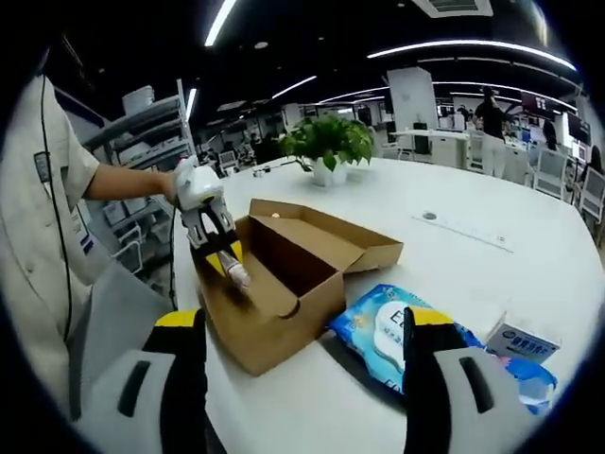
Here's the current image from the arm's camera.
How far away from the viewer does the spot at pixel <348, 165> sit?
about 1097 mm

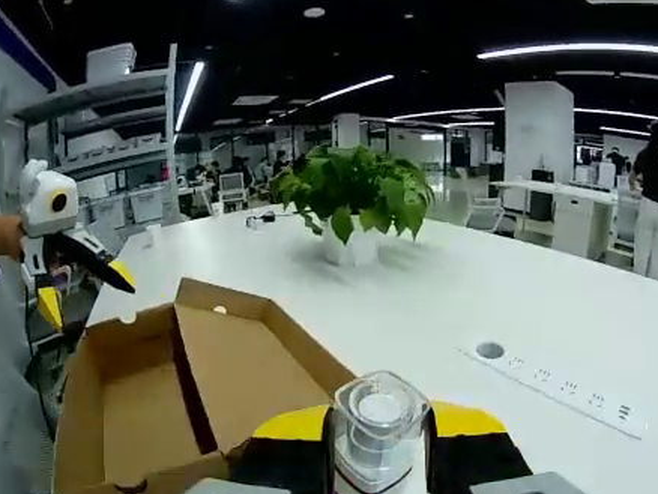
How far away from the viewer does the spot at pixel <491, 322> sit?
about 453 mm

